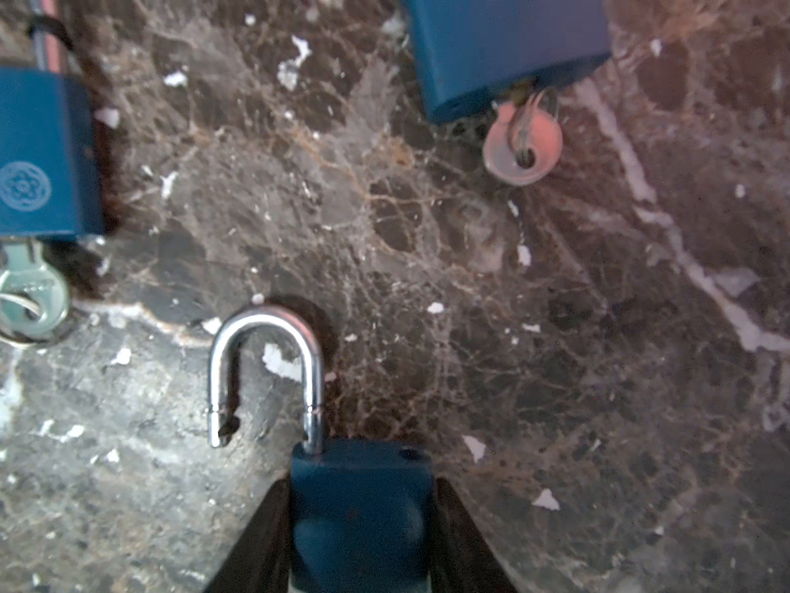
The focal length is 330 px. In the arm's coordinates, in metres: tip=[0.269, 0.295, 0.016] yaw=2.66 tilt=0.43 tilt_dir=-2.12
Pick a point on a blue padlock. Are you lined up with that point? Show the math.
Blue padlock: pixel (361, 513)
Going straight down, the gripper lands at: (352, 497)
Offset right in the image ≈ 0.002 m
Offset up in the image ≈ 0.003 m
Image right, in the arm's axes = (cos(yaw), sin(yaw)) = (cos(2.66), sin(2.66)) = (-0.886, 0.463)
Image up, in the arm's axes = (-sin(yaw), cos(yaw)) = (-0.463, -0.886)
Move = offset right * image right + offset up * image up = 0.002 * (-0.886, 0.463) + 0.003 * (-0.463, -0.886) = (-0.003, -0.002) m
New position = tip + move = (0.269, 0.295) + (-0.003, -0.002) = (0.266, 0.293) m
Distance to move = sqrt((-0.003)^2 + (-0.002)^2) = 0.004 m
Lined up (within 0.02 m)? 0.004 < 0.02, so yes
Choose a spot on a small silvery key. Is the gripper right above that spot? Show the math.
Small silvery key: pixel (33, 297)
Going straight down, the gripper lands at: (352, 497)
Offset right in the image ≈ -0.079 m
Offset up in the image ≈ 0.054 m
Image right, in the arm's axes = (cos(yaw), sin(yaw)) = (cos(2.66), sin(2.66)) = (-0.886, 0.463)
Image up, in the arm's axes = (-sin(yaw), cos(yaw)) = (-0.463, -0.886)
Move = offset right * image right + offset up * image up = -0.079 * (-0.886, 0.463) + 0.054 * (-0.463, -0.886) = (0.045, -0.084) m
New position = tip + move = (0.269, 0.295) + (0.045, -0.084) = (0.314, 0.211) m
Distance to move = sqrt(0.045^2 + (-0.084)^2) = 0.095 m
Lined up (within 0.02 m)? 0.095 >= 0.02, so no
